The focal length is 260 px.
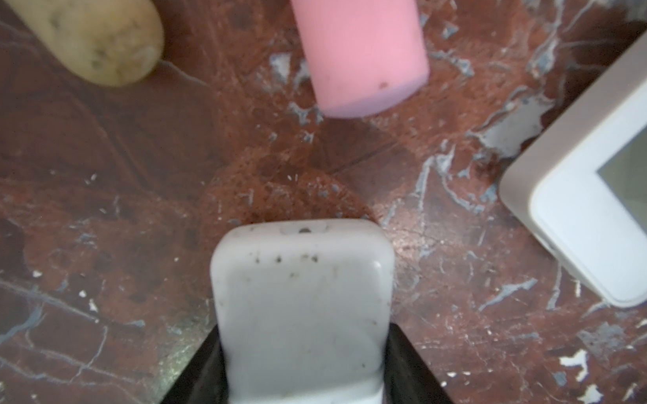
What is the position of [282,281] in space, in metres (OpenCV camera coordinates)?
(-0.012, 0.021, 0.074)

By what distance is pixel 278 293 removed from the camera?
75 mm

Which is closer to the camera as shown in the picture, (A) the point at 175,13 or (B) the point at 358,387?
(A) the point at 175,13

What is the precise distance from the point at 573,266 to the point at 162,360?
0.143 metres

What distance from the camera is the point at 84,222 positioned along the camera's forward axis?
8.2cm

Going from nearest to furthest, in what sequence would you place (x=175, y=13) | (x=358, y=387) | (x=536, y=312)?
(x=175, y=13), (x=358, y=387), (x=536, y=312)

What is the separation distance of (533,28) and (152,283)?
0.138m

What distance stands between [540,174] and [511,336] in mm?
71

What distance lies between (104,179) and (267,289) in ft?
0.196

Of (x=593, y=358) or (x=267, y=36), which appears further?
(x=593, y=358)

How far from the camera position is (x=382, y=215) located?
8.8 centimetres

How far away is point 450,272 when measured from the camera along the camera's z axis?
98 millimetres

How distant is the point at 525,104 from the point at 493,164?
0.058ft

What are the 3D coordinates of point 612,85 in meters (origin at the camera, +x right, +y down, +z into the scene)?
(0.072, -0.028, 0.069)

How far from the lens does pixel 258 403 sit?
0.276 ft

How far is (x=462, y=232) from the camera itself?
0.092m

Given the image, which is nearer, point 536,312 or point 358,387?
point 358,387

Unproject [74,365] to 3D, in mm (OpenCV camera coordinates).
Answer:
(-99, 60, 102)

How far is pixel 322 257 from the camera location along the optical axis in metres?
0.073

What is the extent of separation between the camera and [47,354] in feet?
0.324

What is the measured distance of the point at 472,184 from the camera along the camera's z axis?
87mm

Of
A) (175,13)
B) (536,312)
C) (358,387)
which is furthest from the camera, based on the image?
(536,312)

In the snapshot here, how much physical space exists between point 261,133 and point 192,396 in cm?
6.5
